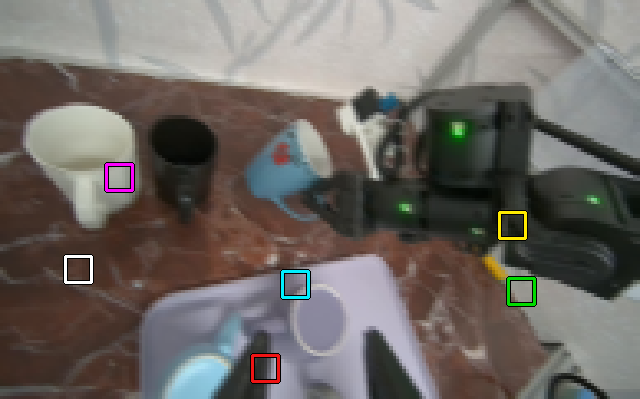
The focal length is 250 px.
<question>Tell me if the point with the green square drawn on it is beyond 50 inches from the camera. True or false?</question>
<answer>false</answer>
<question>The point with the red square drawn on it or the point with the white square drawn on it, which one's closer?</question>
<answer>point with the red square drawn on it</answer>
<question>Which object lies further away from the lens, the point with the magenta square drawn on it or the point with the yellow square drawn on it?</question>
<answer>point with the magenta square drawn on it</answer>
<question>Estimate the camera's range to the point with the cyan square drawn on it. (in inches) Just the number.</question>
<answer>15.1</answer>
